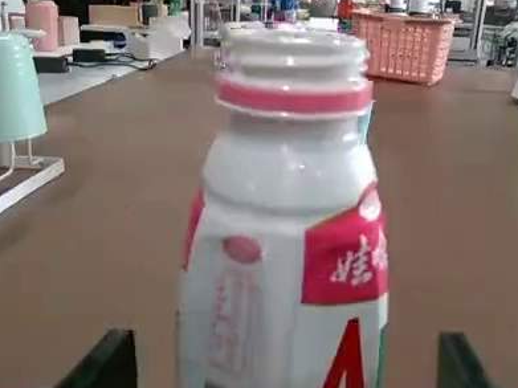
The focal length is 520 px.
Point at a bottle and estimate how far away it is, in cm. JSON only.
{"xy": [282, 285], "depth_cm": 12.2}
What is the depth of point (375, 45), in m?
1.397
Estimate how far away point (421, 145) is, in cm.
79.0
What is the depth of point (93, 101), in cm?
92.2
